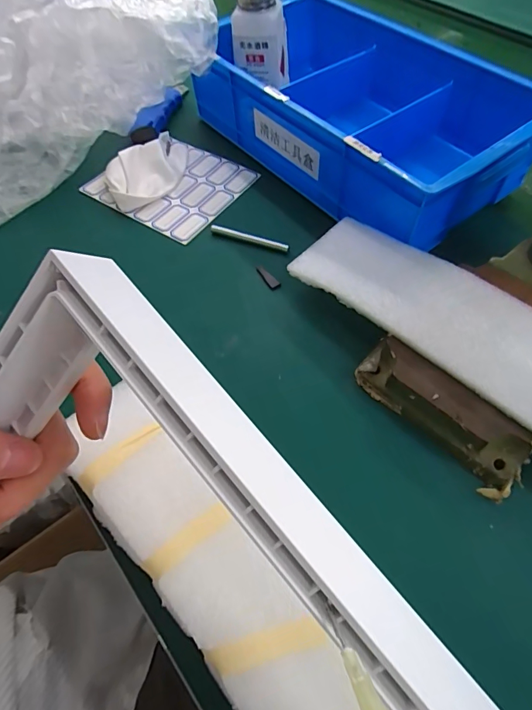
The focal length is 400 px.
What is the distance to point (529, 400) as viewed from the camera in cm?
24.8

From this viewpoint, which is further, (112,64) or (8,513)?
(112,64)

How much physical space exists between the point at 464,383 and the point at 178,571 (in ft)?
0.68

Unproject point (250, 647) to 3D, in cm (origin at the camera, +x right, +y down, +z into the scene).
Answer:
(-0.7, 14.0, 19.5)

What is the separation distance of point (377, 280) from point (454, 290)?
0.06 meters

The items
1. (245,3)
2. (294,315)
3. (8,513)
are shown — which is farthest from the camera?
(245,3)

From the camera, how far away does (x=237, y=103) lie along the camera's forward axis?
408mm

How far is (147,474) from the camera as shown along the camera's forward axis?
0.24m

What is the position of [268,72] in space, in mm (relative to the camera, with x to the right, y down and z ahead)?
(4, -307, 431)

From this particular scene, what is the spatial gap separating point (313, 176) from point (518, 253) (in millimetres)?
194

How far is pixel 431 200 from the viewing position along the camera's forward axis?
11.70 inches

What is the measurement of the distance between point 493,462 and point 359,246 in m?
0.19

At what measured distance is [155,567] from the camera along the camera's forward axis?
0.698 ft

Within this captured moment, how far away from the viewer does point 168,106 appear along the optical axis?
484 mm

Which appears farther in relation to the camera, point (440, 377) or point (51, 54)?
point (51, 54)

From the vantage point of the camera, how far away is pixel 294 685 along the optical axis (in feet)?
0.61

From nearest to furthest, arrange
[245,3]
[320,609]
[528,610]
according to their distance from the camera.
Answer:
[320,609] → [528,610] → [245,3]

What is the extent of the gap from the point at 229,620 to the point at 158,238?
324 mm

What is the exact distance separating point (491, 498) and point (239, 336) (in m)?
0.21

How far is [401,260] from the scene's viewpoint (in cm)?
31.5

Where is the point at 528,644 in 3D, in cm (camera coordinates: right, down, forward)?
(14.4, 15.8, 21.5)

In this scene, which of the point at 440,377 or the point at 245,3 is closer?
the point at 440,377

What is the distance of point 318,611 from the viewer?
110 millimetres
